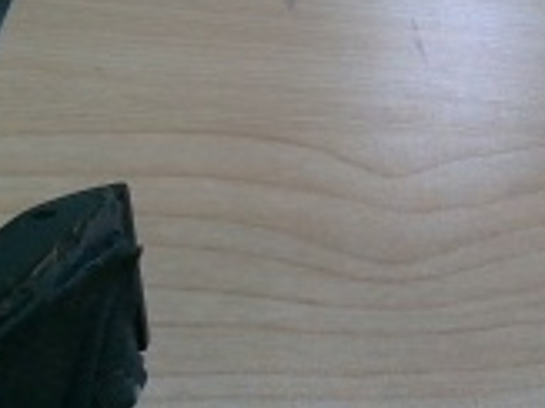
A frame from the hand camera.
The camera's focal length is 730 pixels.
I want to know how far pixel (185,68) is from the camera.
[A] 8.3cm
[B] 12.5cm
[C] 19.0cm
[C] 19.0cm
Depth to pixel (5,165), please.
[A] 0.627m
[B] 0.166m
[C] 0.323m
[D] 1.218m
[B] 0.166m
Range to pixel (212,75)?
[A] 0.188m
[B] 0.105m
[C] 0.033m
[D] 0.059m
[A] 0.188m
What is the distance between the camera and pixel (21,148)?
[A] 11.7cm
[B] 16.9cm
[B] 16.9cm
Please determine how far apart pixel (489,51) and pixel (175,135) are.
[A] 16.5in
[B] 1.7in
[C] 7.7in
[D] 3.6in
[D] 3.6in
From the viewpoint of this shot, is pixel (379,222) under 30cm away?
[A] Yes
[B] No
[A] Yes
